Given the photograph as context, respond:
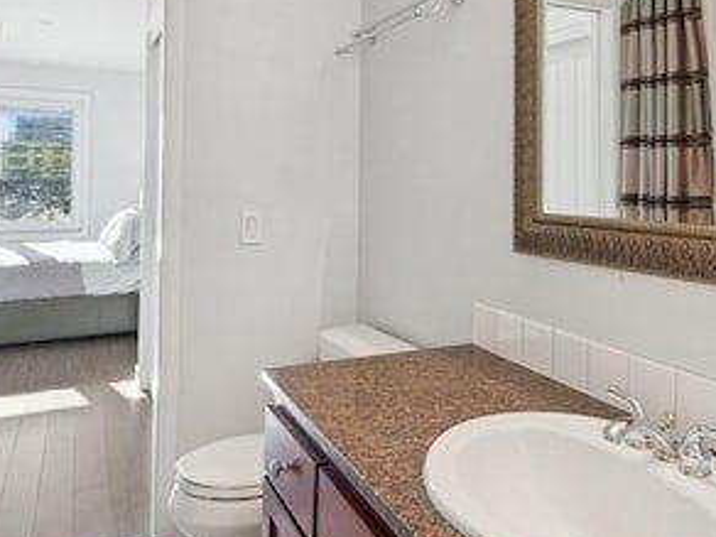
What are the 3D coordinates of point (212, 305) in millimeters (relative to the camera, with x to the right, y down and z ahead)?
(-493, 111, 2291)

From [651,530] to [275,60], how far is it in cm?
190

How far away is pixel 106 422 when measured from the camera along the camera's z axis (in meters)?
3.43

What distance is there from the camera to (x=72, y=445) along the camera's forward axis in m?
3.16

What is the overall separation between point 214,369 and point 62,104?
5431 millimetres

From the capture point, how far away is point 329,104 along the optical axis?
92.9 inches

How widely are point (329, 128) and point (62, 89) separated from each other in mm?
5321

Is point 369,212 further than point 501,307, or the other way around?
point 369,212

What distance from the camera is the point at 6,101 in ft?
21.2

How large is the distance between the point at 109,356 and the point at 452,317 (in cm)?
342

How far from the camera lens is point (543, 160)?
141 centimetres

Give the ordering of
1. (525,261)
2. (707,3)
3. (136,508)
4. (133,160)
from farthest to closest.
1. (133,160)
2. (136,508)
3. (525,261)
4. (707,3)

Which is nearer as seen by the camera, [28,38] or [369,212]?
[369,212]

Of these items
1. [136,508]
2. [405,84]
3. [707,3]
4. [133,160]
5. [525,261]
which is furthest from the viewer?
[133,160]

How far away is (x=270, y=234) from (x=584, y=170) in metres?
1.32

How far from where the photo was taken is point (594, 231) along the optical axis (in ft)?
4.14

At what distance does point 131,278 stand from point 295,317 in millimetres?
2922

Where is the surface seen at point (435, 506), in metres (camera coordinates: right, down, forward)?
(0.10, 0.30, 0.86)

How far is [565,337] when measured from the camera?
135 cm

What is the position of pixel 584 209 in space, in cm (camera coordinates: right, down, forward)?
(48, -13, 129)

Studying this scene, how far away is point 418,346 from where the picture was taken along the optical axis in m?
2.02

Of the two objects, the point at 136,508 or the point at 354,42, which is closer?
the point at 354,42

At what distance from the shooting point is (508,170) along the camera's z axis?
1.54 m
